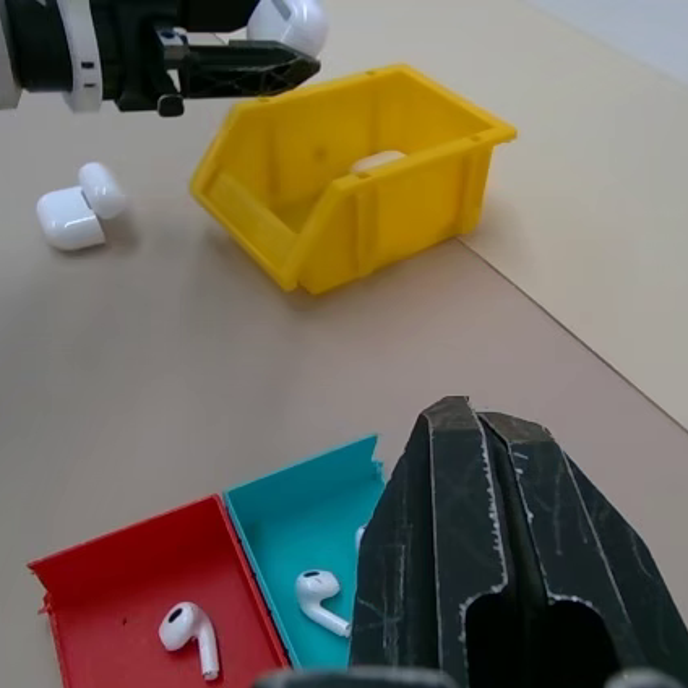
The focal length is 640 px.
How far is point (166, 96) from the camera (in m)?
0.321
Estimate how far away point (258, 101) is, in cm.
39.5
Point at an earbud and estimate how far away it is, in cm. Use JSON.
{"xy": [185, 623], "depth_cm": 24.4}
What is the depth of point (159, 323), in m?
0.368
